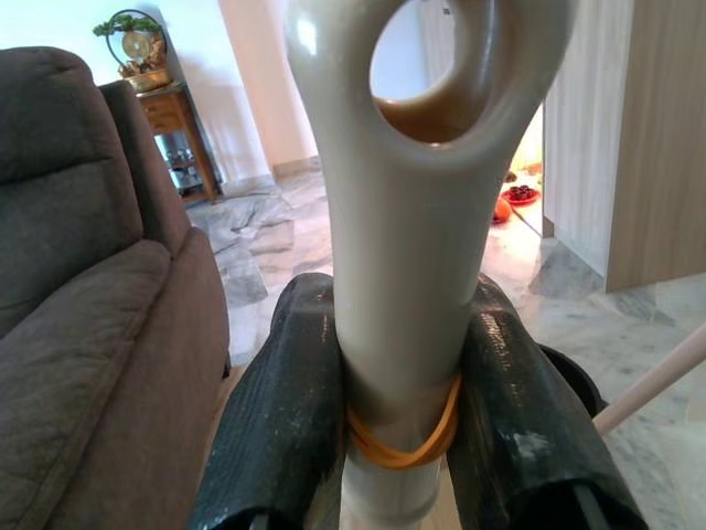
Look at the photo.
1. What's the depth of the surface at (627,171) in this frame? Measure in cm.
Its depth is about 113.6 centimetres.
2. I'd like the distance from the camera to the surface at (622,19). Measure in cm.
I'd estimate 99.4 centimetres.
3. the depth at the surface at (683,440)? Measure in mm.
I'd say 894 millimetres.
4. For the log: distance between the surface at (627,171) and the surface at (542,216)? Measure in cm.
Around 48.5 centimetres, point to point.
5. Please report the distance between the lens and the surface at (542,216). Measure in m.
Somewhere near 1.616 metres.
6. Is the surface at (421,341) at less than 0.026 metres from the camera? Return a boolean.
False
